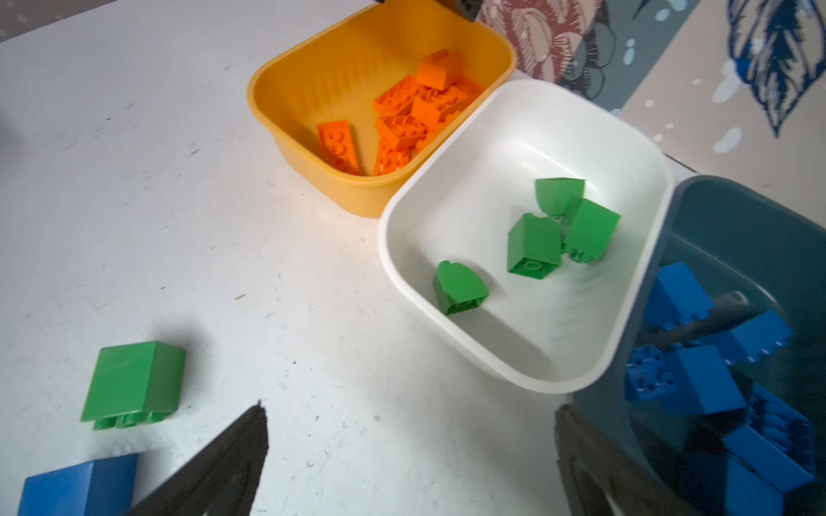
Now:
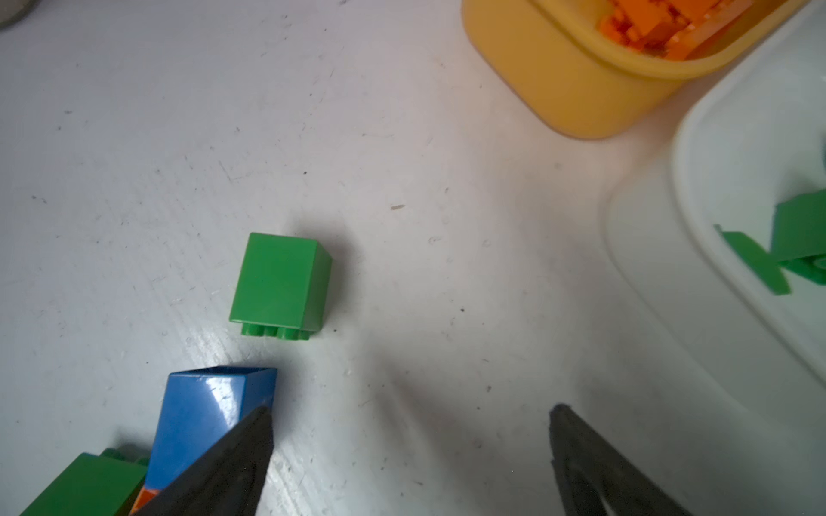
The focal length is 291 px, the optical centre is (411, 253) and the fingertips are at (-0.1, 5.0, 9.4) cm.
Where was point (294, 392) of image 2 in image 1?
[153, 468]
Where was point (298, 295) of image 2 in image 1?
[141, 385]
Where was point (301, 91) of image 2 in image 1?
[159, 225]
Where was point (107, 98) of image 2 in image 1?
out of view
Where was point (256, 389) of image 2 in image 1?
[109, 471]
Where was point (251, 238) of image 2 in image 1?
[101, 352]
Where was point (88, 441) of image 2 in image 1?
out of view
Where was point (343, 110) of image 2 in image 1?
[194, 233]
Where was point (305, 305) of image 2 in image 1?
[147, 391]
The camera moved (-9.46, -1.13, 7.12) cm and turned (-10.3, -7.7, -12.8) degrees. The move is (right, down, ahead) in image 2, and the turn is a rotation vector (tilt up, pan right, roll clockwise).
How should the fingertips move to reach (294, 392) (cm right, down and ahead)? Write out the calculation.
In image 1: (153, 468)
Lens distortion: small
With the camera's turn undone = (153, 468) rotated by (10.3, 7.7, 12.8) degrees = (206, 335)
Shift in x = 206 - 294 = -88 px
Pixels from centre = 206 - 411 = -205 px
Depth = (focal length * move right - pixels from centre * move ahead) / shift = (291 * (-9.46) - (-205) * 7.12) / (-88) = (-2752.86 - (-1459.6)) / (-88) = -1293.26 / (-88) = 14.7 cm
Right of the camera: about -6.0 cm
Down from the camera: about 6.6 cm
From the fingertips = (right, down, depth) - fingertips = (-6.0, 6.6, 14.7) - (-0.1, 5.0, 9.4) = (-5.9, 1.6, 5.3) cm
Between the fingers? no
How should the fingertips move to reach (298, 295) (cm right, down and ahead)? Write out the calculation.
In image 1: (141, 385)
Lens distortion: small
With the camera's turn undone = (141, 385) rotated by (10.3, 7.7, 12.8) degrees = (202, 268)
Shift in x = 202 - 298 = -96 px
Pixels from centre = 202 - 411 = -209 px
Depth = (focal length * move right - pixels from centre * move ahead) / shift = (291 * (-9.46) - (-209) * 7.12) / (-96) = (-2752.86 - (-1488.08)) / (-96) = -1264.78 / (-96) = 13.2 cm
Right of the camera = (x - centre x) * depth / focal length = (298 - 411) * 13.2 / 291 = -5.1 cm
Down from the camera = (y - centre y) * depth / focal length = (295 - 253) * 13.2 / 291 = 1.9 cm
From the fingertips = (right, down, depth) - fingertips = (-5.1, 1.9, 13.2) - (-0.1, 5.0, 9.4) = (-5.0, -3.1, 3.8) cm
Between the fingers? no
